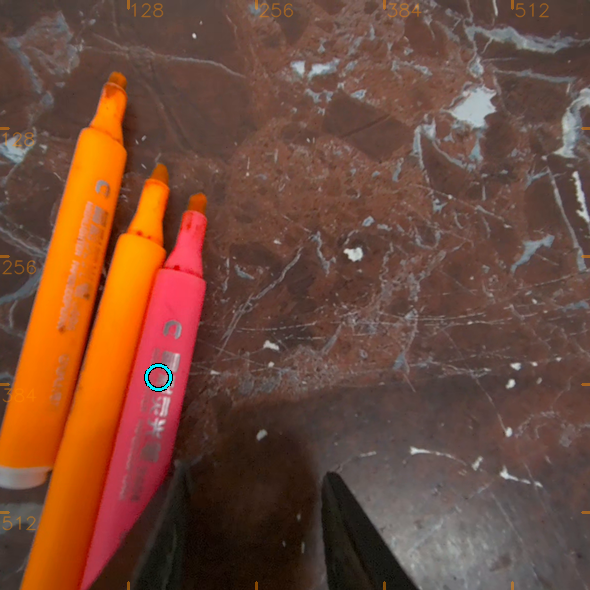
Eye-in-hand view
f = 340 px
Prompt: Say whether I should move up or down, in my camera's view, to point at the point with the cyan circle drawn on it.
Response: Up

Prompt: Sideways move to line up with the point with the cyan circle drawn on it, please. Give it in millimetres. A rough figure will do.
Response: Left 25 mm

